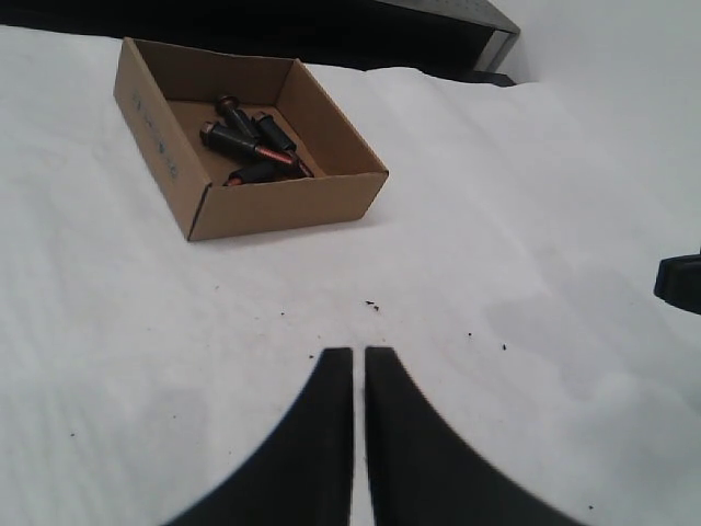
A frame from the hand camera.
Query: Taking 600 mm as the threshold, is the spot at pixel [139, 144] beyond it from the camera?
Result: nope
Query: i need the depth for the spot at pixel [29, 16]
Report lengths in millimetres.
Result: approx. 440 mm
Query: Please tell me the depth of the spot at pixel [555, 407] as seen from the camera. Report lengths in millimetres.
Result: approx. 383 mm
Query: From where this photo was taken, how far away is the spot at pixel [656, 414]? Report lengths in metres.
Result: approx. 0.426 m
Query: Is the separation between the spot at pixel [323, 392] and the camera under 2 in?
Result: nope
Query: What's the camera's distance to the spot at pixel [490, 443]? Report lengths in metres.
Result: approx. 0.336 m
